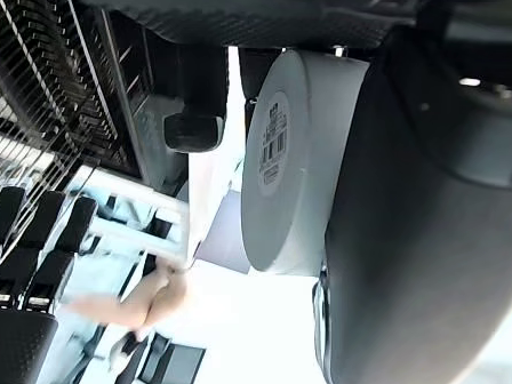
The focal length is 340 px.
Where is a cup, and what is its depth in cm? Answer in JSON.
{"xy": [298, 165], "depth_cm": 7.5}
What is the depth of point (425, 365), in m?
0.065
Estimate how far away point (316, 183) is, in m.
0.073
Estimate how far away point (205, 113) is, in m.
0.137
